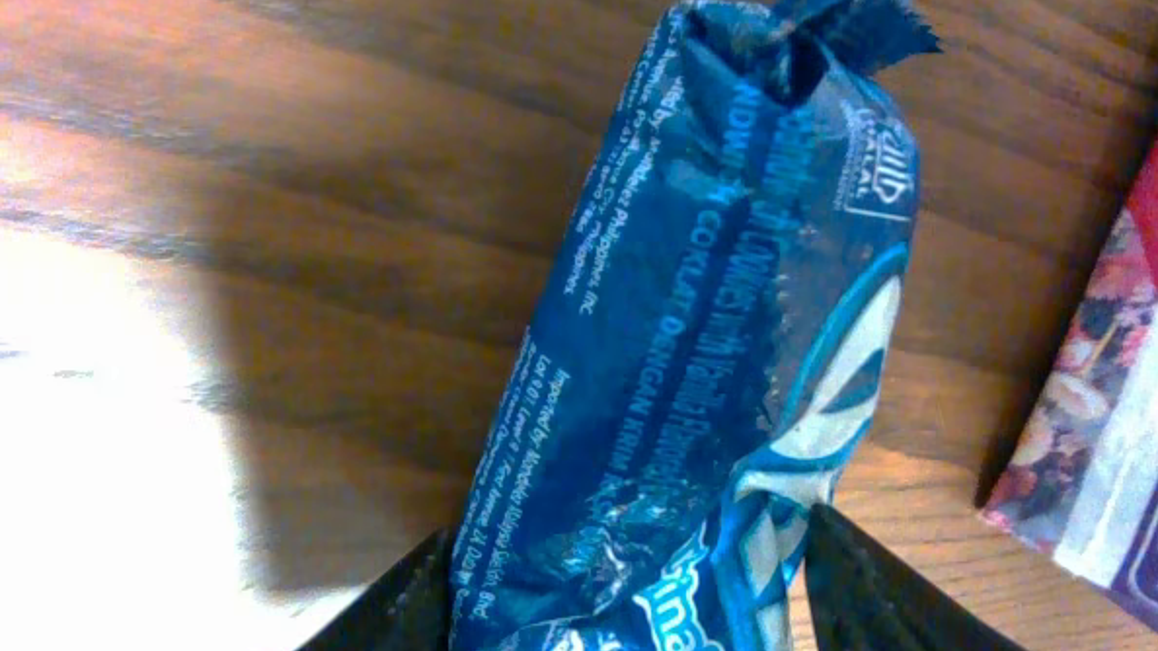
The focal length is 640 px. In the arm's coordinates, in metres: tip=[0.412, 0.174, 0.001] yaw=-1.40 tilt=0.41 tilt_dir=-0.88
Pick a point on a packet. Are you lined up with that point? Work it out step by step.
Packet: pixel (687, 410)
Where the gripper would land: (616, 572)
Gap right in the picture ~ 0.000 m
Gap up in the picture ~ 0.034 m
Picture right, in the arm's axes = (cos(yaw), sin(yaw)) = (cos(-1.40), sin(-1.40)) = (0.170, -0.985)
Picture up, in the arm's axes = (-sin(yaw), cos(yaw)) = (0.985, 0.170)
Move = gap right * picture right + gap up * picture up = 0.000 * (0.170, -0.985) + 0.034 * (0.985, 0.170) = (0.033, 0.006) m
Goal = tip + move = (0.412, 0.174) + (0.033, 0.006) = (0.445, 0.180) m
Distance to move = sqrt(0.033**2 + 0.006**2) = 0.034 m
Lined up (within 0.02 m)? 0.034 >= 0.02, so no
